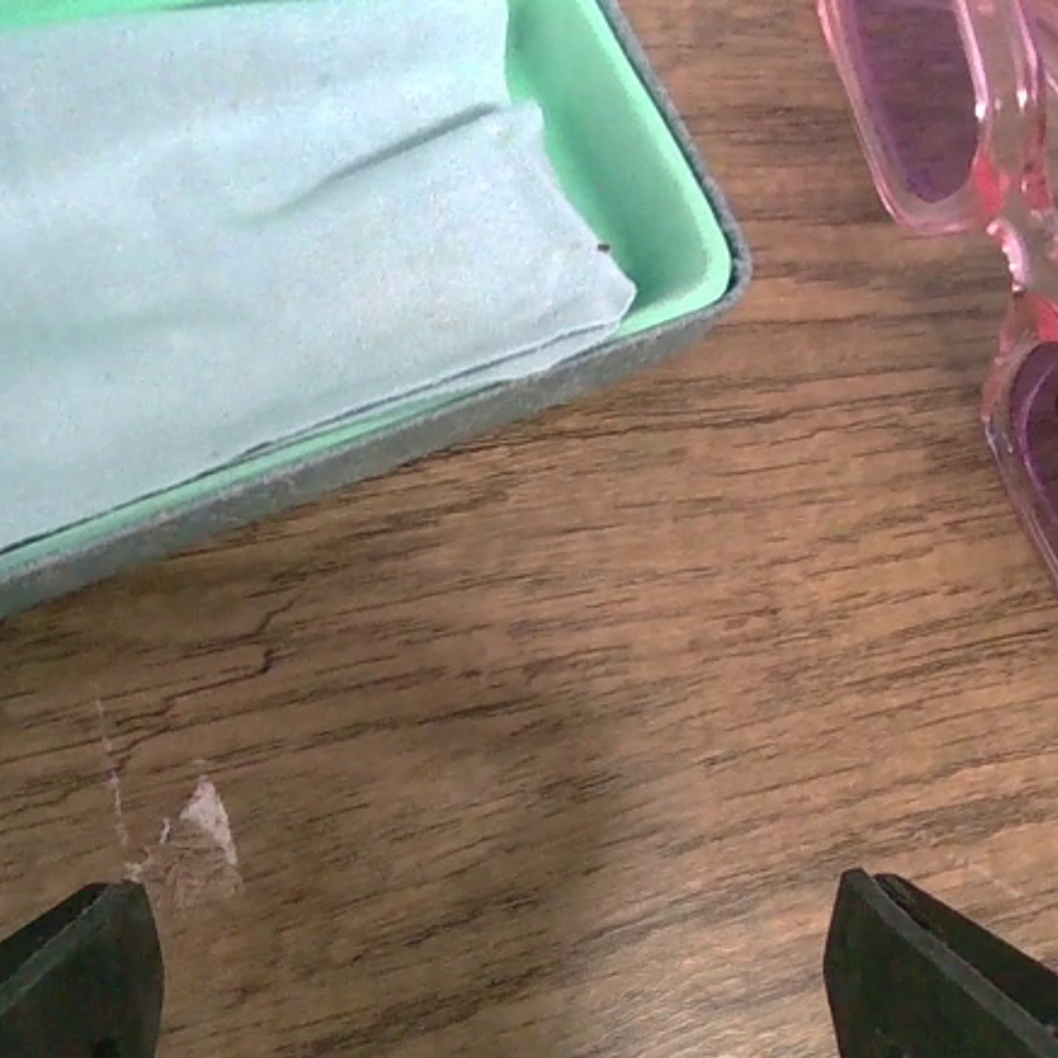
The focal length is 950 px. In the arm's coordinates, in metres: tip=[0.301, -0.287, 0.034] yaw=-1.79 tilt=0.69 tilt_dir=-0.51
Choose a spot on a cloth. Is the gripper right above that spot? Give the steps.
Cloth: at (30, 277)
Where the gripper would land: (449, 910)
Gap right in the image ≈ -0.055 m
Gap up in the image ≈ 0.078 m
Image right, in the arm's axes = (cos(yaw), sin(yaw)) = (cos(-1.79), sin(-1.79)) = (-0.217, -0.976)
Image up, in the arm's axes = (-sin(yaw), cos(yaw)) = (0.976, -0.217)
Move = gap right · image right + gap up · image up = -0.055 · (-0.217, -0.976) + 0.078 · (0.976, -0.217) = (0.088, 0.037) m
New position = tip + move = (0.301, -0.287) + (0.088, 0.037) = (0.389, -0.250) m
Distance to move = √(0.088² + 0.037²) = 0.095 m
Lined up (within 0.02 m)? 0.095 ≥ 0.02, so no
